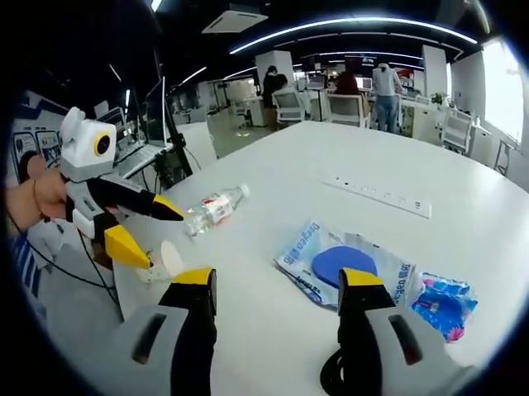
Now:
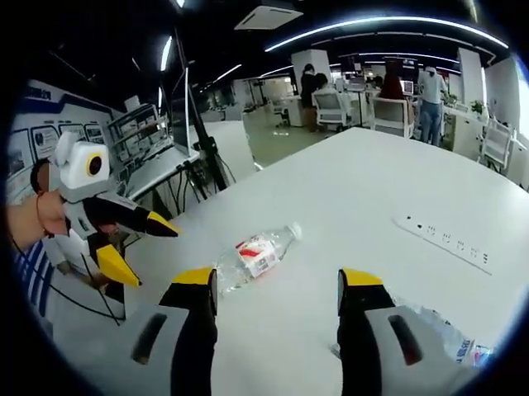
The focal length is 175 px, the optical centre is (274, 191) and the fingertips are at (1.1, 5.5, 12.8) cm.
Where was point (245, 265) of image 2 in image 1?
[207, 210]
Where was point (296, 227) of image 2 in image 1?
[245, 187]
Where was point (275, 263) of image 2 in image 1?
[230, 212]
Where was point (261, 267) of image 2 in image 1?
[220, 213]
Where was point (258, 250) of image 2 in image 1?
[217, 200]
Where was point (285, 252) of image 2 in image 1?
[237, 204]
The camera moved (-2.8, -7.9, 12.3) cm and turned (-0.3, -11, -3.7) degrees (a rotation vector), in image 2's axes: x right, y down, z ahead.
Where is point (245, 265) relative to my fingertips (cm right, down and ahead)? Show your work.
Same point in image 1: (207, 210)
Lens distortion: small
With the camera's turn undone = (207, 210) rotated by (0.3, 11, 3.7) degrees = (242, 205)
Parallax in y = 205 − 265 = -60 px
Pixels from centre = 205 − 191 = 14 px
Depth = (focal length × move down − pixels from centre × move ahead) ÷ parallax = (175 × (-7.9) − 14 × 12.3) ÷ (-60) = (-1382.5 − 172.2) ÷ (-60) = -1554.7 ÷ (-60) = 25.9 cm
Right of the camera ≈ -4.6 cm
Down from the camera ≈ 11.7 cm
Offset = (right, down, depth) − fingertips = (-4.6, 11.7, 25.9) − (1.1, 5.5, 12.8) = (-5.7, 6.2, 13.1) cm
Would closing now pinch that exact spot? no
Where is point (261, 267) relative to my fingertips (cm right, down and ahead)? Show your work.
Same point in image 1: (220, 213)
Lens distortion: too large to triangulate
Depth by eye ≈ 25.1 cm
Right of the camera ≈ -1.9 cm
Down from the camera ≈ 11.7 cm
Offset = (right, down, depth) − fingertips = (-1.9, 11.7, 25.1) − (1.1, 5.5, 12.8) = (-3.0, 6.2, 12.3) cm
Would closing now pinch that exact spot? no
